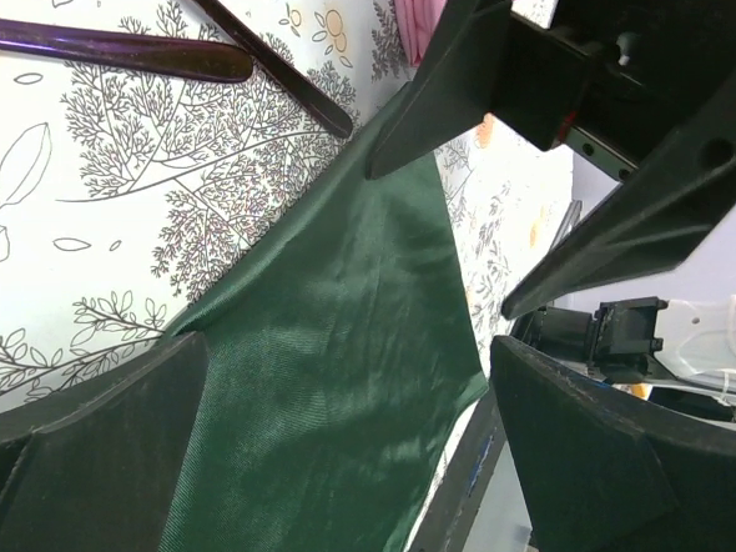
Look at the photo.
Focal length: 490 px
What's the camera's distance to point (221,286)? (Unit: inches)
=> The camera is 6.2 in from point (221,286).
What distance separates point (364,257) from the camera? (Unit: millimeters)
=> Close to 232 mm.
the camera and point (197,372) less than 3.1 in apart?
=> no
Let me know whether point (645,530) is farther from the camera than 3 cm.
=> yes
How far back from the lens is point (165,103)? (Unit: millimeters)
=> Looks like 133 mm.
